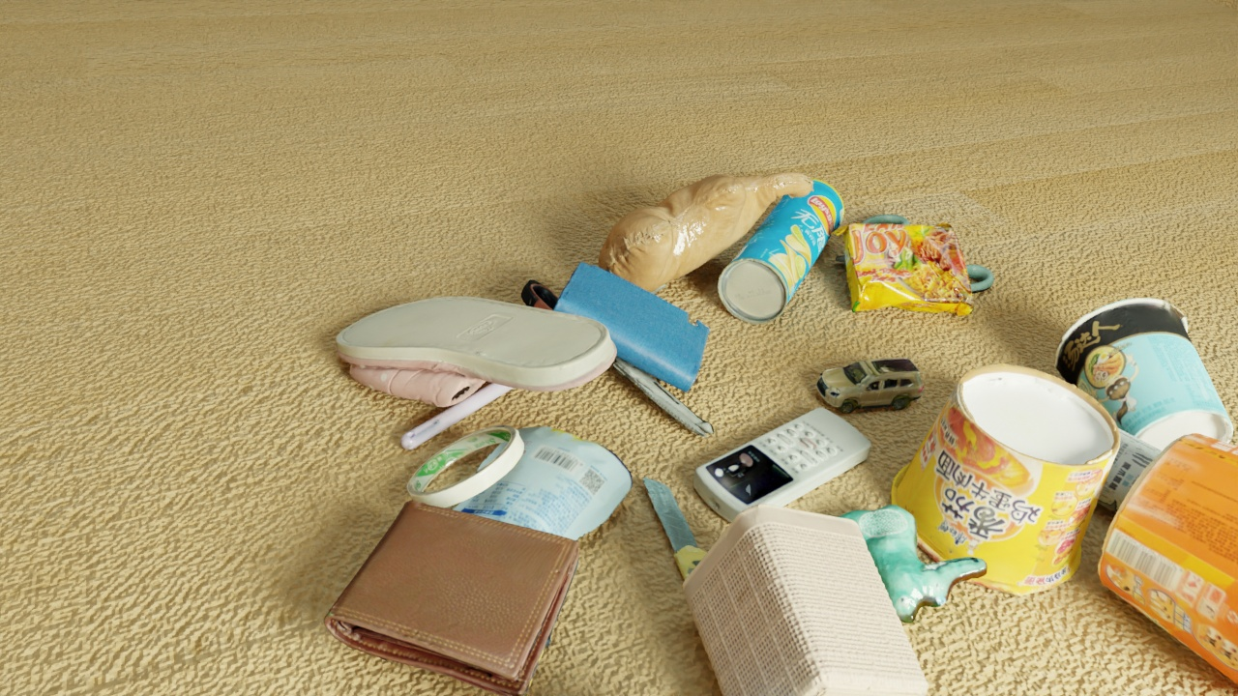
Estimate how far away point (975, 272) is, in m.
0.977
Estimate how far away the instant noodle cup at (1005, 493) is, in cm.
63.3
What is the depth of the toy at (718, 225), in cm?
87.1
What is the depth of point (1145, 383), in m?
0.682
